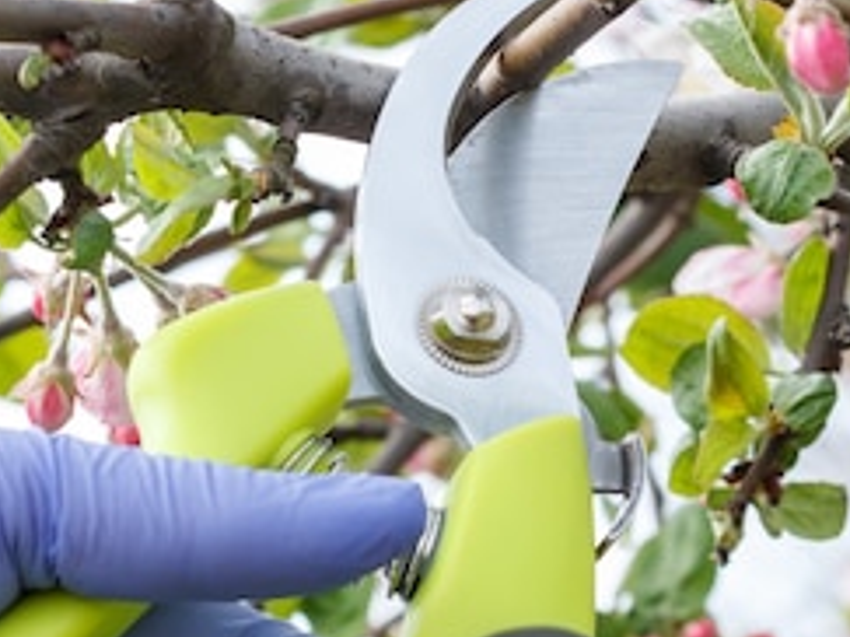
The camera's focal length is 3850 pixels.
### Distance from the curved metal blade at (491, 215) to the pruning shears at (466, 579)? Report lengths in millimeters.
81 mm

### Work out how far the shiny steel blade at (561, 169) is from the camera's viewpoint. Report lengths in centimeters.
62.7 cm

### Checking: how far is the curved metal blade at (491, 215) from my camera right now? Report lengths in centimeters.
62.7 cm

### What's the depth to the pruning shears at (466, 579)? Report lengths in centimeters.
57.3 cm

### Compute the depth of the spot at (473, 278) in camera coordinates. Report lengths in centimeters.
60.3 cm

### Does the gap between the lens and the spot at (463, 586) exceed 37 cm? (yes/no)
yes

